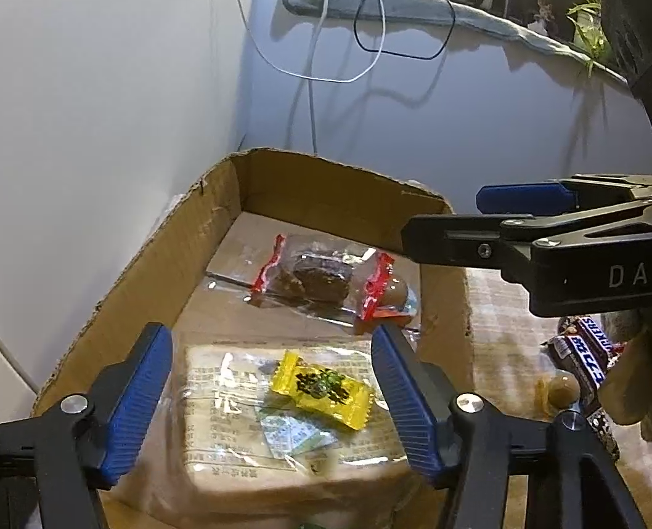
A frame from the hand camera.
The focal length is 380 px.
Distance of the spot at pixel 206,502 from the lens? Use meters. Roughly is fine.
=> 0.13 meters
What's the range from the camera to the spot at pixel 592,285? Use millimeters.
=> 88 millimeters
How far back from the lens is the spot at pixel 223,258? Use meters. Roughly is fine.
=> 0.26 meters
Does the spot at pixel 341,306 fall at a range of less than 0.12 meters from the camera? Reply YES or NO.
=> NO
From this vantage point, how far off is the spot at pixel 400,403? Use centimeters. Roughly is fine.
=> 9 centimeters
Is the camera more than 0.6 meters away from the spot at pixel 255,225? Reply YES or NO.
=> NO
